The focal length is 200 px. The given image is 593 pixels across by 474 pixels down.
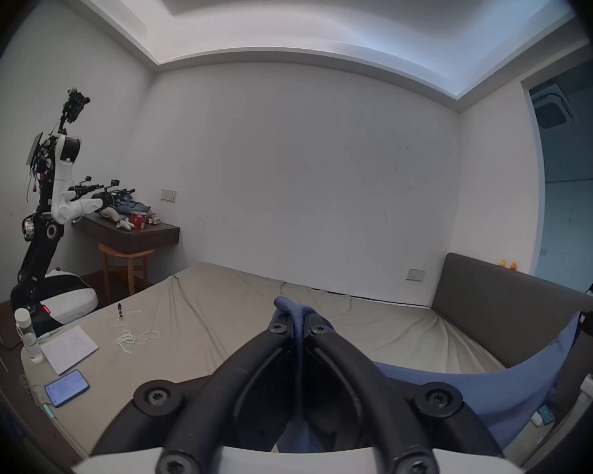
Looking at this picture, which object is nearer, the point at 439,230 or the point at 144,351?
the point at 144,351

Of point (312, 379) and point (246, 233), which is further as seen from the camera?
point (246, 233)

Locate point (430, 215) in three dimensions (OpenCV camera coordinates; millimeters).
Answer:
(1064, -161, 1336)

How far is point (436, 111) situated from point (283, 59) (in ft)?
4.699

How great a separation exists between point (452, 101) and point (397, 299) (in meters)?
1.842

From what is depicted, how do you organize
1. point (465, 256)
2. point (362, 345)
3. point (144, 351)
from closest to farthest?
point (144, 351), point (362, 345), point (465, 256)

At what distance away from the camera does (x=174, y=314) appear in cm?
73.9

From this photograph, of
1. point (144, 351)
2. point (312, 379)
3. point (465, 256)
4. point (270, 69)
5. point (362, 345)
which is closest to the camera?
point (312, 379)

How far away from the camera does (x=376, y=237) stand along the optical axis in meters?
1.393

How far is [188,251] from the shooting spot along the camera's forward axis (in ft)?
4.953

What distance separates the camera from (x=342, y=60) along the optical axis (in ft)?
3.814

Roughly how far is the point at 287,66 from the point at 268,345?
6.427ft

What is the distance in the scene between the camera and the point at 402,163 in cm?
131.4

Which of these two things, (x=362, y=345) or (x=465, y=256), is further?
(x=465, y=256)

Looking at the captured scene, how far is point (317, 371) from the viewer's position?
78mm

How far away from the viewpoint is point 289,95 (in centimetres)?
132.6

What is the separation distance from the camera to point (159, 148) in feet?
4.657

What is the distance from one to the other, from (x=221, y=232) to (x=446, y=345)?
1.703 m

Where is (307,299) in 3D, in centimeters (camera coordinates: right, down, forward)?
(6.8, 40.5, 124.8)

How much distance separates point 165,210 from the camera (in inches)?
58.30

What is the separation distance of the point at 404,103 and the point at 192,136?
5.992ft

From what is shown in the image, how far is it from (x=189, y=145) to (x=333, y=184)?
4.071ft

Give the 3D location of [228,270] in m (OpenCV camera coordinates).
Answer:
(-0.523, 0.258, 1.449)
